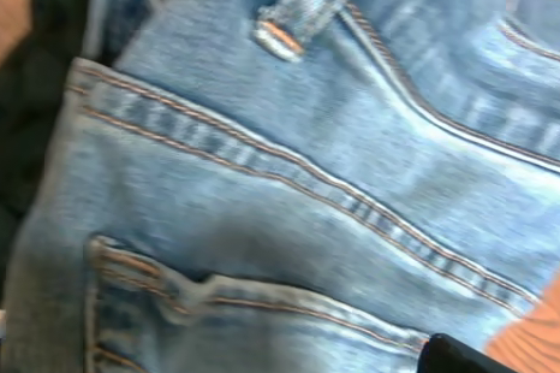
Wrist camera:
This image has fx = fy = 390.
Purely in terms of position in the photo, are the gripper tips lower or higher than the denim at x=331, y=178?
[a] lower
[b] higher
[a]
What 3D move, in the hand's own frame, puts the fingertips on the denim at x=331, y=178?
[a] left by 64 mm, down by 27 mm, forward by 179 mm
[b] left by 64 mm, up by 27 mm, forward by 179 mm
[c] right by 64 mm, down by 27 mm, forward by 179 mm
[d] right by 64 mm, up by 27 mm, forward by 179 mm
[c]
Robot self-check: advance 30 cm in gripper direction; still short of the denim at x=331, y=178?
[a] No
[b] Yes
[a]
